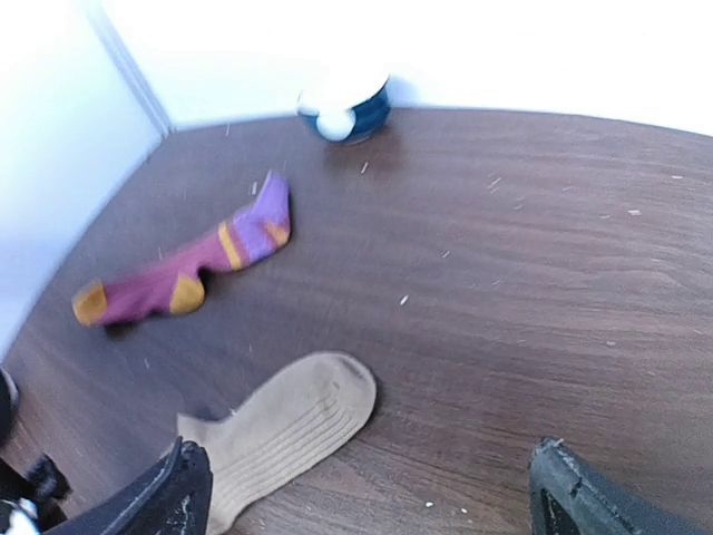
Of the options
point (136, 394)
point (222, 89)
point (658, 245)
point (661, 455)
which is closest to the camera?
point (661, 455)

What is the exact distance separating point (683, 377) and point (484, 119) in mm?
345

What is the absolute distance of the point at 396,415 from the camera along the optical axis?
0.236m

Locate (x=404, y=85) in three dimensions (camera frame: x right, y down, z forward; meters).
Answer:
(0.058, -0.242, 0.468)

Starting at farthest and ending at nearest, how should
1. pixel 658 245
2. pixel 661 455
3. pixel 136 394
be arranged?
pixel 136 394
pixel 658 245
pixel 661 455

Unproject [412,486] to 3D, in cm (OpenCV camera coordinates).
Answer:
(3.1, 13.6, 20.4)

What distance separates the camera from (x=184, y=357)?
311mm

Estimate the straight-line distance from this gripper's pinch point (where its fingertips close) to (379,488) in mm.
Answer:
144

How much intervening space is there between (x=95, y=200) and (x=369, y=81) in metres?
0.556

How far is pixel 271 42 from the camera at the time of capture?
1.581ft

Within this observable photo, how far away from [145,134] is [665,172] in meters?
0.878

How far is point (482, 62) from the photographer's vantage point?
40.2 cm

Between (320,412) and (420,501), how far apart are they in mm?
92

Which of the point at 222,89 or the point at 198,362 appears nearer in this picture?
the point at 198,362

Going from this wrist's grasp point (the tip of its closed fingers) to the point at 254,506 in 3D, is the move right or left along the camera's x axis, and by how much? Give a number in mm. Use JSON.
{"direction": "left", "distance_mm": 76}

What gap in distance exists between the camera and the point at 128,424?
0.280 metres

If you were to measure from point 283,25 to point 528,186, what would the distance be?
396 millimetres

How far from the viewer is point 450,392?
23.6 cm

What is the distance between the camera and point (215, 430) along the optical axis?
258 mm

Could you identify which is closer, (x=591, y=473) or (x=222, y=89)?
(x=591, y=473)

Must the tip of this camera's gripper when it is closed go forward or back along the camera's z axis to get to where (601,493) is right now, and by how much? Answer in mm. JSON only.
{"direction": "back", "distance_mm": 35}

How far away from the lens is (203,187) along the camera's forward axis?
48.3 centimetres

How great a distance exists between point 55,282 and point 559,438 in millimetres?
684

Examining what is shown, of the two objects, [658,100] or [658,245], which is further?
[658,100]

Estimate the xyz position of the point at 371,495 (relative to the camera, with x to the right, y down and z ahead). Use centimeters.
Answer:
(0.6, 14.4, 20.6)

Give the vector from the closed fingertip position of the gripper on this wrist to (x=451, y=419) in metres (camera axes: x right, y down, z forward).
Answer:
(0.056, 0.044, 0.132)

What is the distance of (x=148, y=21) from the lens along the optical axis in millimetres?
502
